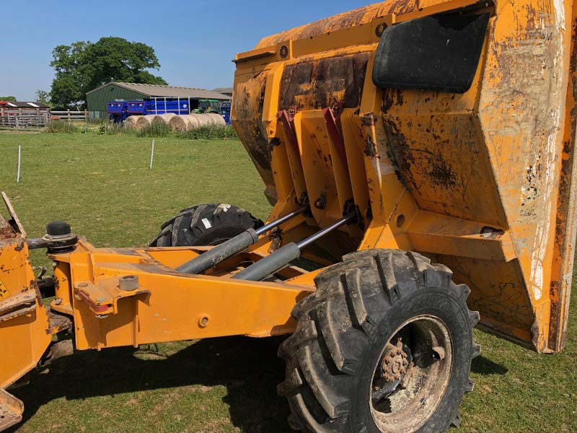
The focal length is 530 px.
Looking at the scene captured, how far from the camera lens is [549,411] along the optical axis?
352 cm

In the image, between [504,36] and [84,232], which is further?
[84,232]

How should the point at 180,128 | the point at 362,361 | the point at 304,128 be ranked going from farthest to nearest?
the point at 180,128 > the point at 304,128 > the point at 362,361

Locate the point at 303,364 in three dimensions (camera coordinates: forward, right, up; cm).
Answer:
(268, 8, -75)

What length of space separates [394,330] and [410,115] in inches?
50.3

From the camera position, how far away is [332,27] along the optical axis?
4180 millimetres

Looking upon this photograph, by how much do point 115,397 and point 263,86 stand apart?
2.73 meters

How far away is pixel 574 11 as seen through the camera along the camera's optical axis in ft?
10.2

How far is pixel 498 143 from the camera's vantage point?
9.67 ft

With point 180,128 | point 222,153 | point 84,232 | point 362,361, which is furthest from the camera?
point 180,128

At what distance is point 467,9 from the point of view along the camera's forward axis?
2.87m

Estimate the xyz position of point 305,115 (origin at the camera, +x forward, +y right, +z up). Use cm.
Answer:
(397, 13, 76)

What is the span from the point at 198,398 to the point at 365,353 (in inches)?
58.2

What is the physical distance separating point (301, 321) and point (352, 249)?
194 cm

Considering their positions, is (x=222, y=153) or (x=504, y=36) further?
(x=222, y=153)

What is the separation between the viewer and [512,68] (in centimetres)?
290

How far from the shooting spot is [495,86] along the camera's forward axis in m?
2.87

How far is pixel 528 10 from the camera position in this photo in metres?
2.90

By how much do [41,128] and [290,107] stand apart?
41.3 metres

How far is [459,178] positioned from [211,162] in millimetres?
16257

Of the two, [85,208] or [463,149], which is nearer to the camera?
[463,149]

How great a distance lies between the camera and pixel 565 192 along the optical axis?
133 inches

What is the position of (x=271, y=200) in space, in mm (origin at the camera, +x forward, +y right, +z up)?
(5336, -172, 165)
